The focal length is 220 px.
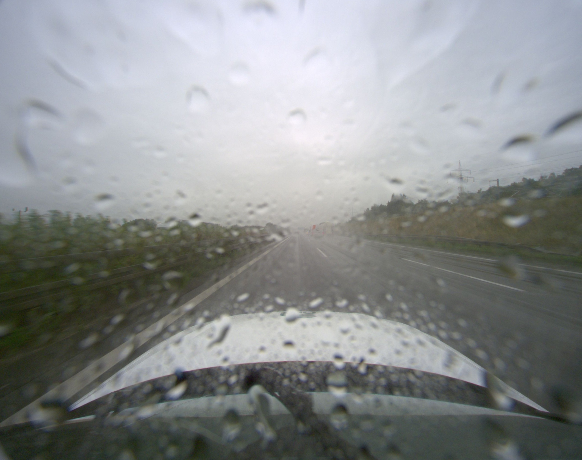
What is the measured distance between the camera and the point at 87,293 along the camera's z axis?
401 cm

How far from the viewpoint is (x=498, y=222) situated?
1964 centimetres

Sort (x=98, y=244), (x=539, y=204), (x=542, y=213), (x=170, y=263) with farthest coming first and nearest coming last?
(x=539, y=204) → (x=542, y=213) → (x=170, y=263) → (x=98, y=244)

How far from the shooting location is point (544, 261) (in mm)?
10610

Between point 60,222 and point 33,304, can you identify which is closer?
point 33,304

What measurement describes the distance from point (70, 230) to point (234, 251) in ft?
26.5

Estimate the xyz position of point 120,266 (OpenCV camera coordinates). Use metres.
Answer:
(-3.95, 0.85, 4.93)

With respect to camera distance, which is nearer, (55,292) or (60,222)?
(55,292)

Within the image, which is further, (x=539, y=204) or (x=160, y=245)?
(x=539, y=204)

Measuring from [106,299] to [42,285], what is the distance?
1138 mm

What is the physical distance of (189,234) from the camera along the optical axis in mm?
8558

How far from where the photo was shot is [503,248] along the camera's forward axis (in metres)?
13.0

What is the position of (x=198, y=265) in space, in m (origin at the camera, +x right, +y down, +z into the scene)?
(-3.72, 1.42, 8.41)

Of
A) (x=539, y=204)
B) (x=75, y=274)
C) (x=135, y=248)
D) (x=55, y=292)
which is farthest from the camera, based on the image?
(x=539, y=204)

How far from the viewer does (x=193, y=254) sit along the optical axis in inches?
319

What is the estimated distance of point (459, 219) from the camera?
83.6 ft

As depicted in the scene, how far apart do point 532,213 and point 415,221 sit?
57.8 ft

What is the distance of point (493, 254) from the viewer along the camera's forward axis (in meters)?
13.4

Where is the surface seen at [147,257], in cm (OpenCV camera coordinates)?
(-408, 78, 602)

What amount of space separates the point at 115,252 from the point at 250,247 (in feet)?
44.4

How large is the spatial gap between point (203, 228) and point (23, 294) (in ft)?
22.2

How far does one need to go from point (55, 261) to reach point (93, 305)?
40.3 inches

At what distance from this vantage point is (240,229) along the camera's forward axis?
52.3 ft
